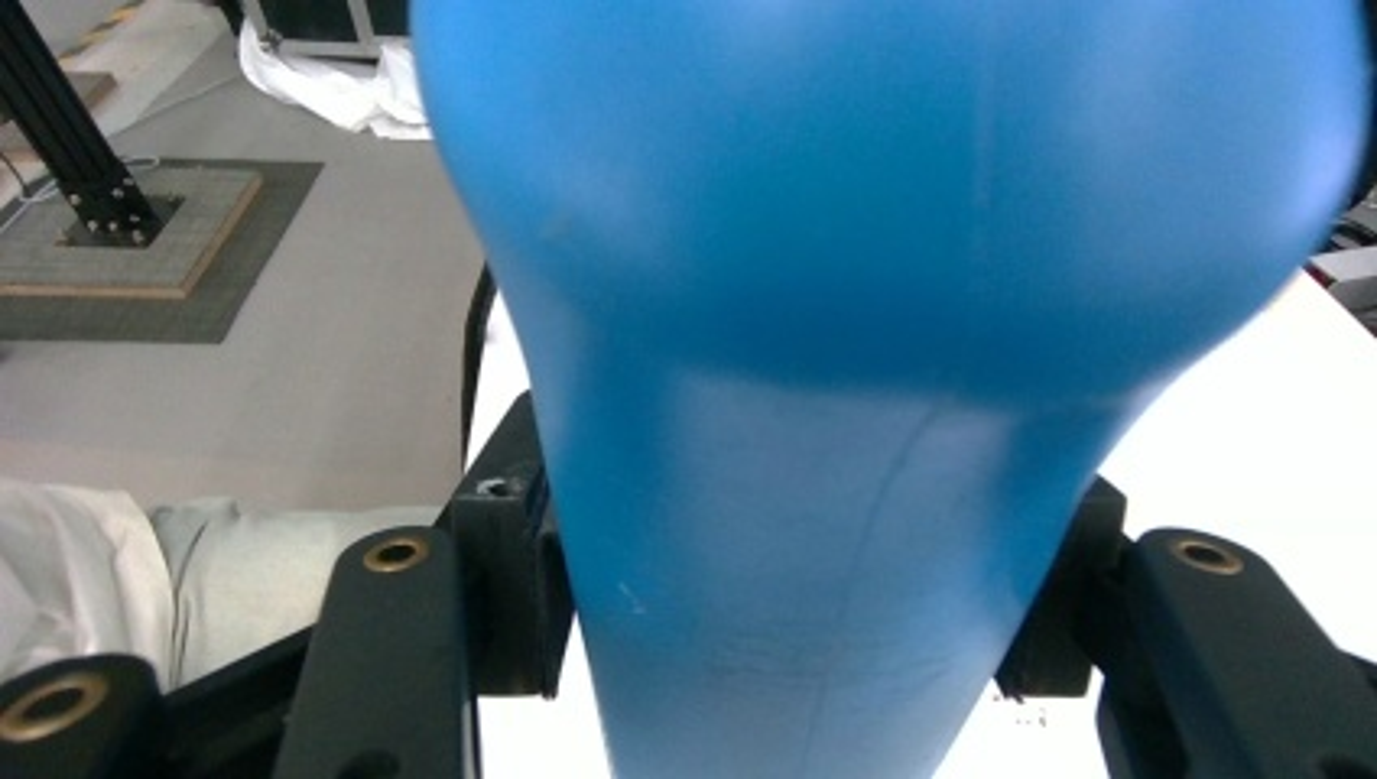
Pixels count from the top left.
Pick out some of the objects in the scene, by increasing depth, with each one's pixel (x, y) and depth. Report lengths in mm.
1. white cloth: [82, 572]; 377 mm
2. white cloth: [245, 579]; 425 mm
3. gray mat: [206, 316]; 1266 mm
4. gray mat: [40, 254]; 1297 mm
5. black metal post: [112, 209]; 1312 mm
6. white cloth: [381, 98]; 1690 mm

